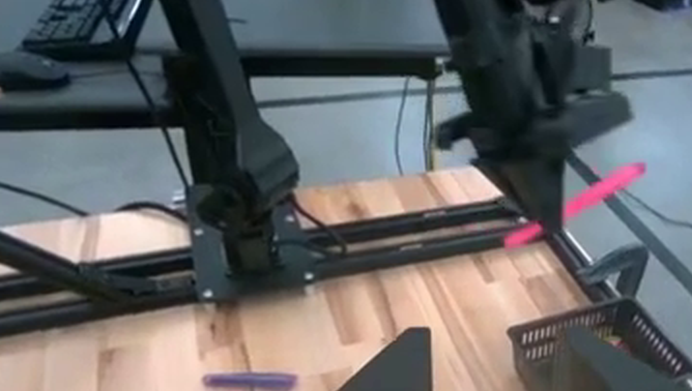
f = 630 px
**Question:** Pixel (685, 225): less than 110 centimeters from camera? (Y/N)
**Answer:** N

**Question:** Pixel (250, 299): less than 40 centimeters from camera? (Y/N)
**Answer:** N

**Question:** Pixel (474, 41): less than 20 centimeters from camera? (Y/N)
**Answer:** N

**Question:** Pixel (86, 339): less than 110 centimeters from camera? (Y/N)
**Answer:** Y

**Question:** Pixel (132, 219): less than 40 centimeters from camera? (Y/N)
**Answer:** N

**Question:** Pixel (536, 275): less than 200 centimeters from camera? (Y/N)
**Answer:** Y

